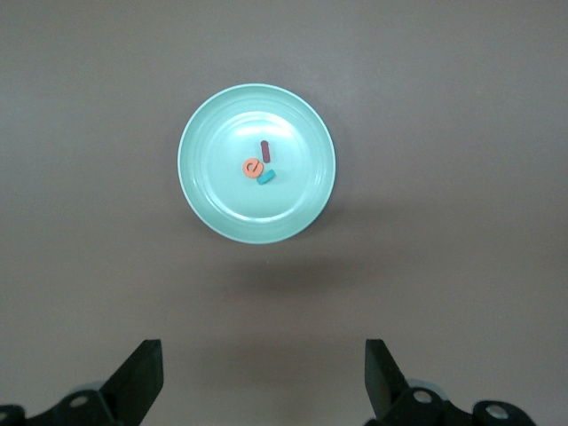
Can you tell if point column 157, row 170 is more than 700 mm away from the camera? Nope
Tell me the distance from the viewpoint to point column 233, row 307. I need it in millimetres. 493
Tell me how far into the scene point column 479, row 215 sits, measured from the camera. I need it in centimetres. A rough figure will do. 46
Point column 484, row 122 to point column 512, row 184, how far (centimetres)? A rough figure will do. 9
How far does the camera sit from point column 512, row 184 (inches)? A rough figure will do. 18
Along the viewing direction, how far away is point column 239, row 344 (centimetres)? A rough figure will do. 50
